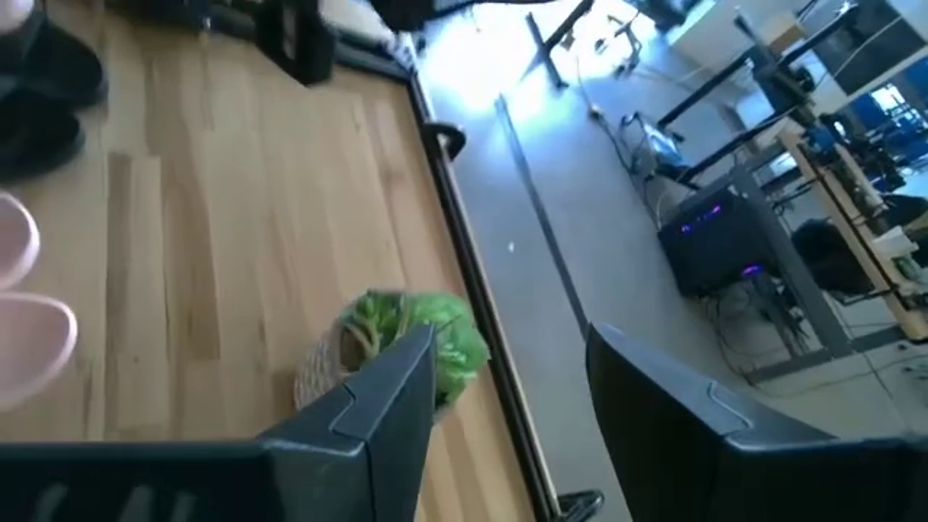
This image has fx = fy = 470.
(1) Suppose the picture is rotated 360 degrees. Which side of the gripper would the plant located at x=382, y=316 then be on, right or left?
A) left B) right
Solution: A)
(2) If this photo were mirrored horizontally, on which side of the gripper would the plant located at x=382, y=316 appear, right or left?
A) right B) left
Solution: A)
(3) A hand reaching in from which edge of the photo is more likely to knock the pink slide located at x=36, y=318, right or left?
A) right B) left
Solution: B)
